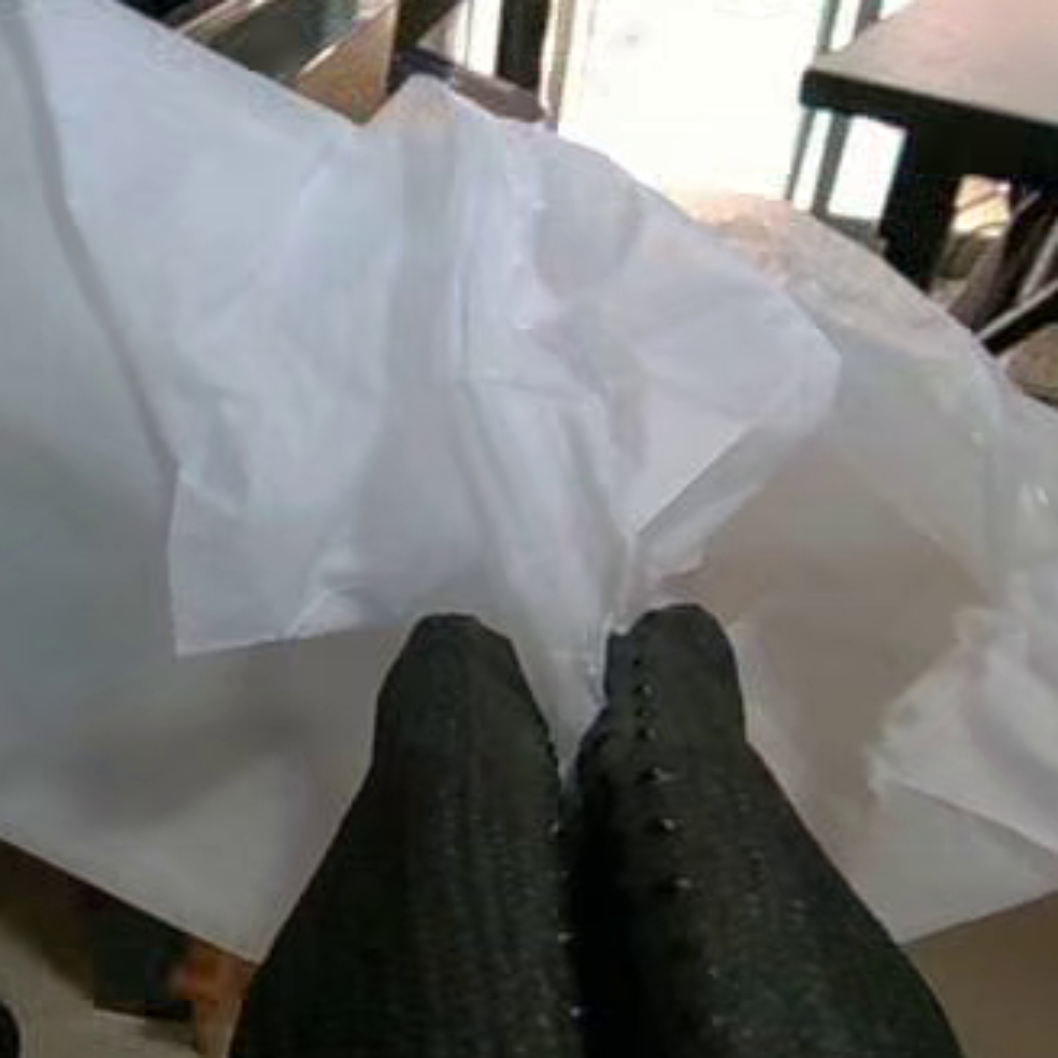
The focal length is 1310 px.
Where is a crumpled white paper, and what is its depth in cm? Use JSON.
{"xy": [230, 395], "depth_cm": 10.5}
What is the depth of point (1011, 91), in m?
0.52
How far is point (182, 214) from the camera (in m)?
0.11
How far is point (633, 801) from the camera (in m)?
0.07
